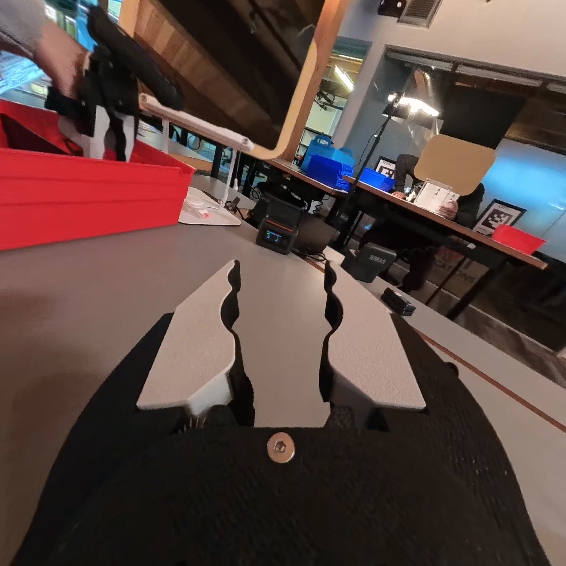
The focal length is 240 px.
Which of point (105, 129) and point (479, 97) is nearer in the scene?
point (105, 129)

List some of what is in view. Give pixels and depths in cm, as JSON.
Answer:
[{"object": "screen", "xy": [277, 235], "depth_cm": 47.8}, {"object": "black box", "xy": [370, 260], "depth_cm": 48.9}, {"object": "grey table", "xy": [92, 291], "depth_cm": 23.9}, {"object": "red bin", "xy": [92, 196], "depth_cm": 27.3}]

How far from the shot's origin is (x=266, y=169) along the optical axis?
2103 mm

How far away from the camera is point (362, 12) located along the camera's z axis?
3138 millimetres

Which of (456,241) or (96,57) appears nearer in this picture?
(96,57)

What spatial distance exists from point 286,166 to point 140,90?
5.429 feet

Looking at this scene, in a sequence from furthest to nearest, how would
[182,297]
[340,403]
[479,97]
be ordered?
1. [479,97]
2. [182,297]
3. [340,403]

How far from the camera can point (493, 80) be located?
2.713m

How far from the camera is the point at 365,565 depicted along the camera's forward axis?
0.120 ft

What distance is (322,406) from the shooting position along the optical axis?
22.5 cm

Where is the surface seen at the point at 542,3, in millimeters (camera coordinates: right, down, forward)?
(2555, -2753, 2335)

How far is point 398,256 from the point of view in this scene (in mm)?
1619

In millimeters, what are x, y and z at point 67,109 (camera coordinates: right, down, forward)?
(-279, -224, 308)

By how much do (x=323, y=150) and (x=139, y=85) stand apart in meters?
1.886

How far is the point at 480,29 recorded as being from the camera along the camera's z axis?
2.604 metres

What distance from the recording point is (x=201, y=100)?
442mm

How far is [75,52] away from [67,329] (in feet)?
1.141

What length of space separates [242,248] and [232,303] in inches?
14.04
